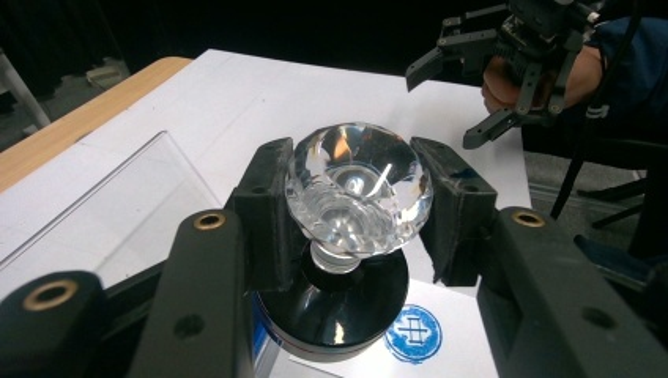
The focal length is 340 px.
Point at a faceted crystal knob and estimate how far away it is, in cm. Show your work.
Position in the image: (358, 185)
Edge pixels: (297, 218), (418, 160)
Span in the image = √((418 − 297)² + (218 − 160)²) = 134 px
Physical span ≈ 3.8 cm
Depth = focal length × physical span / span in the image = 340 × 3.8 / 134 = 9.6 cm
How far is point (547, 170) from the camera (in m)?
1.379
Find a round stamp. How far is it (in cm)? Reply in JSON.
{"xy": [413, 334], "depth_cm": 23.6}
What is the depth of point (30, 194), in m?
0.333
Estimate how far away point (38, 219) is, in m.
0.309
